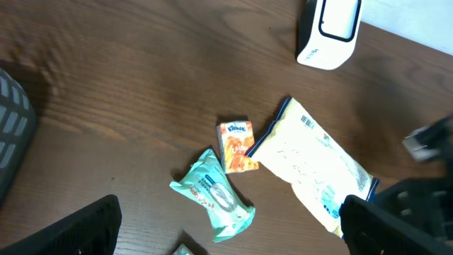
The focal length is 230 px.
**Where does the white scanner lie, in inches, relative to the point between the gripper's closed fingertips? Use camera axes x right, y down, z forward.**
[6.7, -8.3, 11.3]

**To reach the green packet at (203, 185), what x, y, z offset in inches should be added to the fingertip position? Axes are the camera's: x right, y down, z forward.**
[-1.3, 1.7, 8.4]

